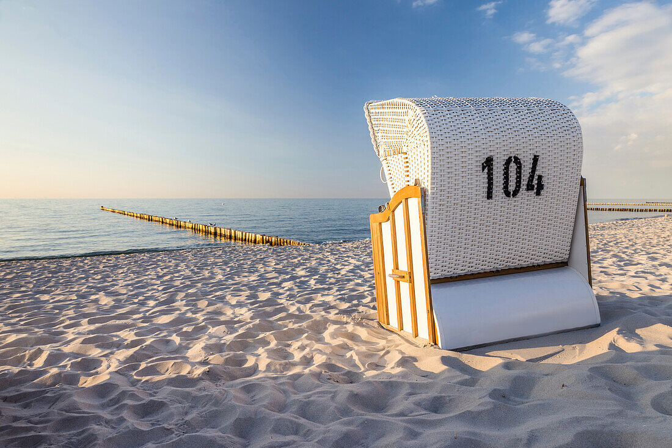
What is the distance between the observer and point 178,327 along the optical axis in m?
3.60

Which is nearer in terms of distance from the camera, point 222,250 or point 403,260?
point 403,260

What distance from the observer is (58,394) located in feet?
7.14

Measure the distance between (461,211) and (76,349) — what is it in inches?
136

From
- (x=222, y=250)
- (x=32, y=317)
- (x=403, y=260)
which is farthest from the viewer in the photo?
(x=222, y=250)

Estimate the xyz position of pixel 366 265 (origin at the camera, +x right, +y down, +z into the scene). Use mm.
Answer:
(627, 844, 7051)

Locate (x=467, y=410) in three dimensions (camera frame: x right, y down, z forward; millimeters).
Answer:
(676, 957, 1781)

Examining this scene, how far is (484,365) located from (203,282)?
15.6 feet

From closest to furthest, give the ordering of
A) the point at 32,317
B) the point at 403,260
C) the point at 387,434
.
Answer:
the point at 387,434
the point at 403,260
the point at 32,317

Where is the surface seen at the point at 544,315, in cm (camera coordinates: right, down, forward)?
(170, 74, 283)

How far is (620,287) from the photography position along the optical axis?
171 inches

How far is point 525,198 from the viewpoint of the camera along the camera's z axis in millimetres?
2805

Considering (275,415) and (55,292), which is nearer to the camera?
(275,415)

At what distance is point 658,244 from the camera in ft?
26.7

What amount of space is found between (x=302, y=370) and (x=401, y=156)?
192 cm

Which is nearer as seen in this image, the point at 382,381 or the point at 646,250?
the point at 382,381

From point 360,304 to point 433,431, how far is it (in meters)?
2.71

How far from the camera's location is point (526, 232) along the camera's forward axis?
2916 millimetres

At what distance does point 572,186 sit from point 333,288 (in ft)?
10.6

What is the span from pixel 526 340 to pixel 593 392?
3.14 feet

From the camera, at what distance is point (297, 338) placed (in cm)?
326

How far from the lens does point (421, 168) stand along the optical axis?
2676 mm

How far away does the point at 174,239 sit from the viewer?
19641mm
